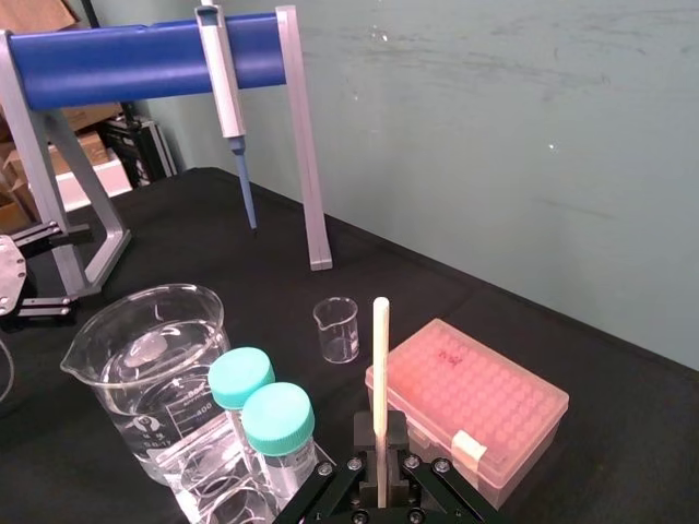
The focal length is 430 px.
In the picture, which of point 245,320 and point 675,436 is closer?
point 675,436

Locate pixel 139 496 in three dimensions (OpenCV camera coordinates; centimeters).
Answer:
(-15.2, 16.1, 30.2)

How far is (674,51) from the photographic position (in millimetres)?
487

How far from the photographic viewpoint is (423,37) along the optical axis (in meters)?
0.701

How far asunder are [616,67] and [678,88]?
0.074 m

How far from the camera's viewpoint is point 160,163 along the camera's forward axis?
162.7 cm

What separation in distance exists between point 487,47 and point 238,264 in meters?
0.482

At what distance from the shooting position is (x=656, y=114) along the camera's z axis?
1.718 ft

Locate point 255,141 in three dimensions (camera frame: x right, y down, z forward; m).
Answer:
(-0.281, -0.364, 1.222)

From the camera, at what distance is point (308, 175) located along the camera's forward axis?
48.1cm

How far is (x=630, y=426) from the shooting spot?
0.322 meters

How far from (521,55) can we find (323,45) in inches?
16.60

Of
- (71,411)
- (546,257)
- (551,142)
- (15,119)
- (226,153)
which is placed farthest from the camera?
(226,153)

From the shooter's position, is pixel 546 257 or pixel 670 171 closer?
pixel 670 171

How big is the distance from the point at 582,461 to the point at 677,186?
422 millimetres

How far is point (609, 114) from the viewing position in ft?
1.835

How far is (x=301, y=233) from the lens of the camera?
1.988ft

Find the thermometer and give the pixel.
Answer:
(379, 360)
